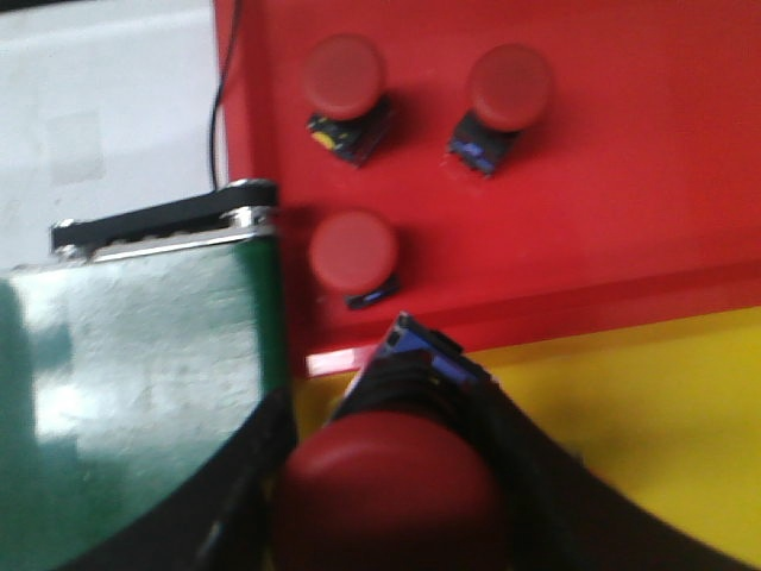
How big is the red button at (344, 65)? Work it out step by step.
True span ≈ 3.8 cm
Endpoints: (344, 35), (344, 119)
Apparent span = 119 − 35 = 84 px
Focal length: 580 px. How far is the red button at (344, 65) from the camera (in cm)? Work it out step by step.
Distance from the camera = focal length × true span ÷ apparent span = 580 × 3.8 ÷ 84 = 26.2 cm
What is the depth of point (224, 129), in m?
0.314
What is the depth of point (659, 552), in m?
0.062
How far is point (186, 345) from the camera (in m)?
0.259
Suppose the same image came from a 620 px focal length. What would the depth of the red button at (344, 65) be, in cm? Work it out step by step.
Distance from the camera = focal length × true span ÷ apparent span = 620 × 3.8 ÷ 84 = 28.0 cm
